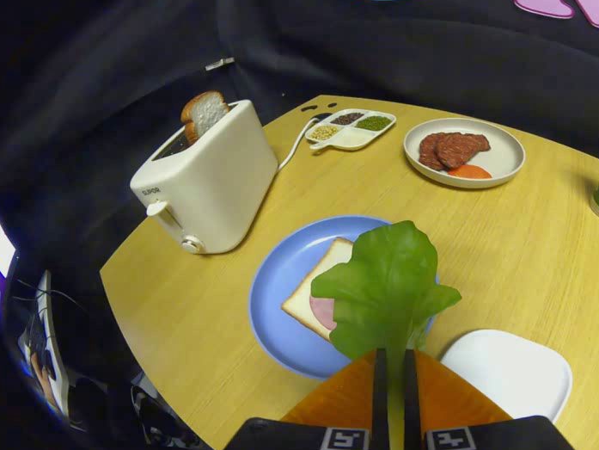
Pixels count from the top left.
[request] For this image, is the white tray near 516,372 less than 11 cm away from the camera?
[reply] No
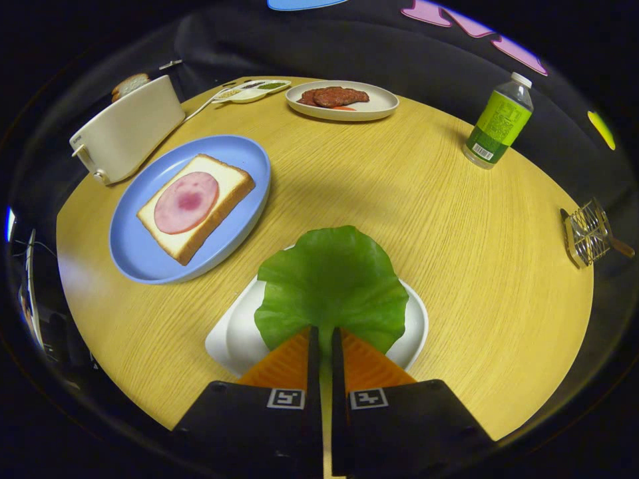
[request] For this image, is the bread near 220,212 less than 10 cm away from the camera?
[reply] No
